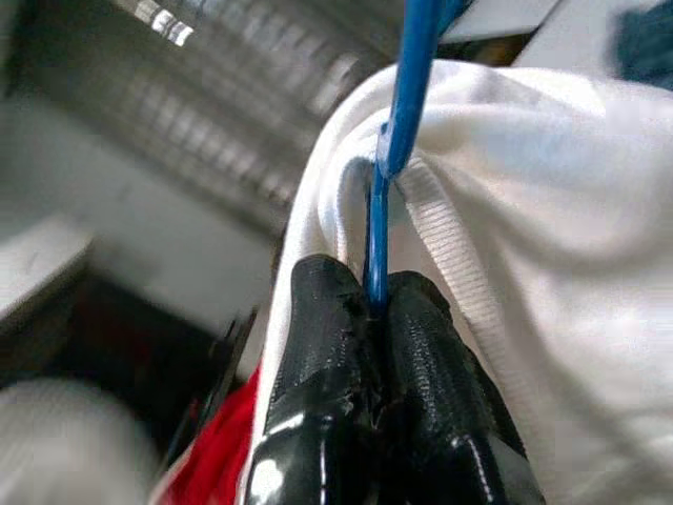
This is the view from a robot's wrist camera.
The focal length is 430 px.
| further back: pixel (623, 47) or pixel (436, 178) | Pixel (623, 47). |
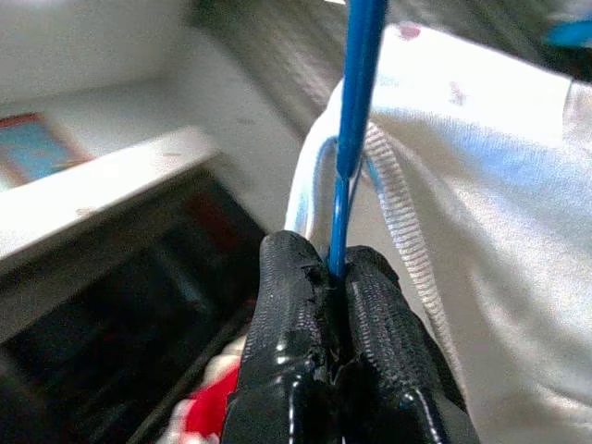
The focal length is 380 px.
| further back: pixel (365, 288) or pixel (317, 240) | Pixel (317, 240). |
